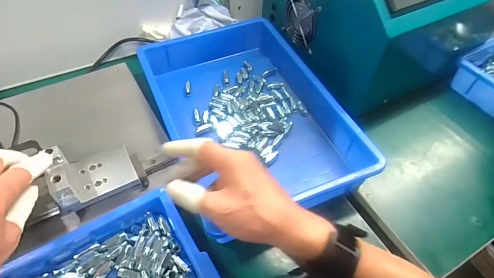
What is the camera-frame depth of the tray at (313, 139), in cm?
50.6
